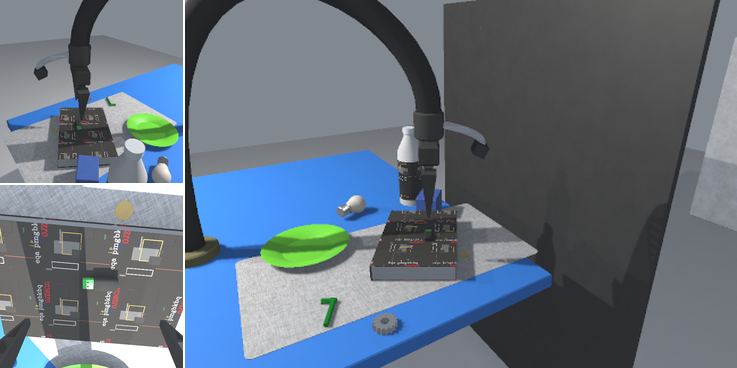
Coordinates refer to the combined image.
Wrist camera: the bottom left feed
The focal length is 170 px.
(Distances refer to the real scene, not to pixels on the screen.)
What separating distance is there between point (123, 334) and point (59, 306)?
3.60 inches

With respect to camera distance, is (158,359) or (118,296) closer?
(118,296)

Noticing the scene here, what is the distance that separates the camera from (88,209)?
0.619 feet

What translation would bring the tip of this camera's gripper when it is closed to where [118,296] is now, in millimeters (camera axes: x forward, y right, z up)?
(70, 29, 12)

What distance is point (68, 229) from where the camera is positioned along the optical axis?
0.17 m

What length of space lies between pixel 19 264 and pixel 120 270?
0.11 m

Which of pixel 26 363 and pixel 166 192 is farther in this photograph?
pixel 26 363

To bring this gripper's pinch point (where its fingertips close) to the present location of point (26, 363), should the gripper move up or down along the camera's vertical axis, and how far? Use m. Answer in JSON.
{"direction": "down", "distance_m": 0.123}

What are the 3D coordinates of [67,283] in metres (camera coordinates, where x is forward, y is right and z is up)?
(0.196, -0.027, -0.008)

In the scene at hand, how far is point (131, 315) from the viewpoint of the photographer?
0.21 meters

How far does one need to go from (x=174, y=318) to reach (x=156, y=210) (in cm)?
13.0

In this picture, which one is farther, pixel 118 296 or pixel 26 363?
pixel 26 363

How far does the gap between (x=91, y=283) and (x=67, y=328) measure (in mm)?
79

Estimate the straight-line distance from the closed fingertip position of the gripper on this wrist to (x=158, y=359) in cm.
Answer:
22.5

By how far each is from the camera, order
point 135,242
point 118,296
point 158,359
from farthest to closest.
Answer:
point 158,359 → point 118,296 → point 135,242

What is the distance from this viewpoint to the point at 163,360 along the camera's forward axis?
297 mm

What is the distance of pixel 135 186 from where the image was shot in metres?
0.18

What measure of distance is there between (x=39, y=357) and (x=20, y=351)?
3.4cm

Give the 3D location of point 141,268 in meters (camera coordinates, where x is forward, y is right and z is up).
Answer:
(0.184, 0.053, 0.009)

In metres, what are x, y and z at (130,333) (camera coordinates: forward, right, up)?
(0.228, 0.051, -0.076)

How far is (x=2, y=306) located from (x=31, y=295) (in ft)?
0.14

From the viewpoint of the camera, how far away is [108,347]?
0.939 feet

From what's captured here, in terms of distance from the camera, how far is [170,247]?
0.17m

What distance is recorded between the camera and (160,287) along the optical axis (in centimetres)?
19.4

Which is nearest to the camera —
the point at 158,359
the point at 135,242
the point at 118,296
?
the point at 135,242

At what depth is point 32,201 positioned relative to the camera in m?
0.19
